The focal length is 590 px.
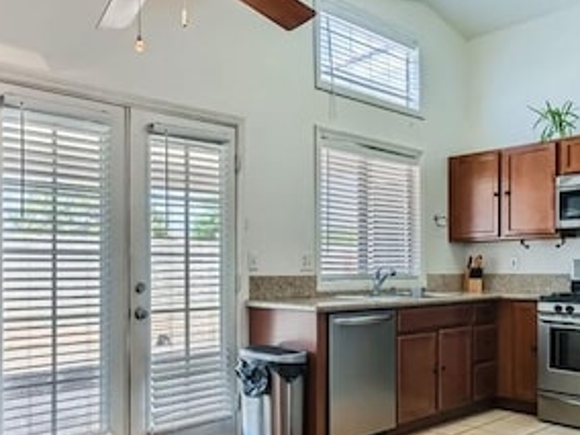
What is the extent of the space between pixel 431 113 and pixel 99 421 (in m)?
3.85

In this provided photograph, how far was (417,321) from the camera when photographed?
4081 millimetres

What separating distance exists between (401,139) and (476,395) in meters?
2.16

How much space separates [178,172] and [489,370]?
9.71 ft

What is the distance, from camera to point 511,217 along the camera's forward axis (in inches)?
199

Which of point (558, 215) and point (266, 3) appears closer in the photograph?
point (266, 3)

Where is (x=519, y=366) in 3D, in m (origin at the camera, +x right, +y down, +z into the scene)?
(1.81, 1.19, 4.69)

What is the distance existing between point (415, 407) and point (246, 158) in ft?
6.66

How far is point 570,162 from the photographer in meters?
4.71

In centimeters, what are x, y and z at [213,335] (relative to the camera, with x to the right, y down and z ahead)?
(-48, 74, 363)

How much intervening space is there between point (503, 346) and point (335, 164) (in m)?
2.00

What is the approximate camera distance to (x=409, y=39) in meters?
5.28

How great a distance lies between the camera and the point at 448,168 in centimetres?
557

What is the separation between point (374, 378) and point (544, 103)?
300cm

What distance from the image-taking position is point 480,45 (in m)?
5.78

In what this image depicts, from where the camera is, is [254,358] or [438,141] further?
[438,141]

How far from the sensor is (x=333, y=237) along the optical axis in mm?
4502

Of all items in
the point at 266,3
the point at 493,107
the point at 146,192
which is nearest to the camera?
the point at 266,3

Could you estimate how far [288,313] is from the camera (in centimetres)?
359

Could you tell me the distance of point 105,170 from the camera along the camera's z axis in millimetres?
3217

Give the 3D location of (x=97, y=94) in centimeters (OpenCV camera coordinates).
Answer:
(-104, -65, 323)

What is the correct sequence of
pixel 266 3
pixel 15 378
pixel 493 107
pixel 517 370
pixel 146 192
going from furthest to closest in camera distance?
pixel 493 107, pixel 517 370, pixel 146 192, pixel 15 378, pixel 266 3

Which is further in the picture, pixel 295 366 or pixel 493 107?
pixel 493 107
